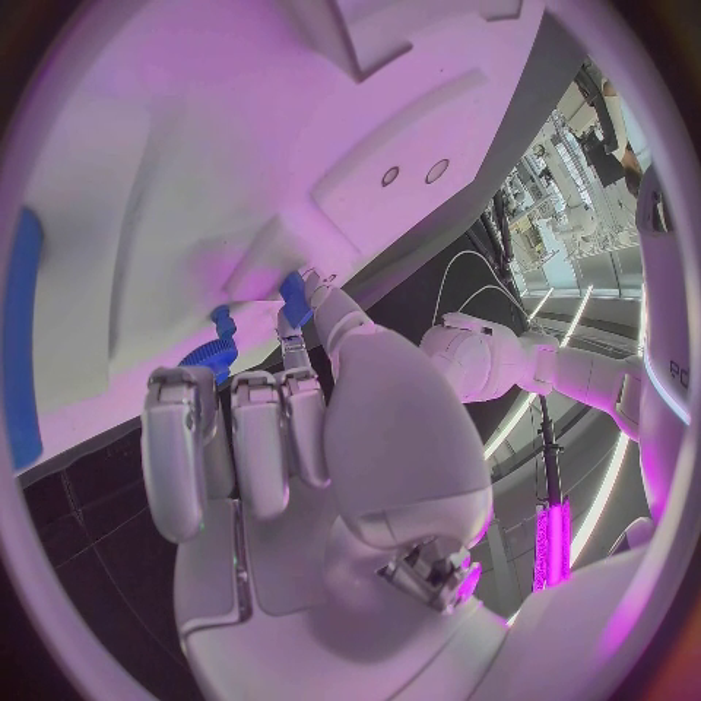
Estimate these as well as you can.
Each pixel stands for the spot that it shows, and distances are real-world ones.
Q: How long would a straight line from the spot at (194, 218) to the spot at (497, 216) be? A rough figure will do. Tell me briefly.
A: About 75 cm, straight-line.
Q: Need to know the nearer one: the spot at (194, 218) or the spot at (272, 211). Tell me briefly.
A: The nearer one is the spot at (194, 218).
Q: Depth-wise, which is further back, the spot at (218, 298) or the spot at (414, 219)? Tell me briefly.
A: The spot at (414, 219) is the farther one.
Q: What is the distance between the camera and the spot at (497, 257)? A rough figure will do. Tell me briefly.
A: It's 54 cm away.
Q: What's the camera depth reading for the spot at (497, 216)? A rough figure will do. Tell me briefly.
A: The depth is 46 cm.
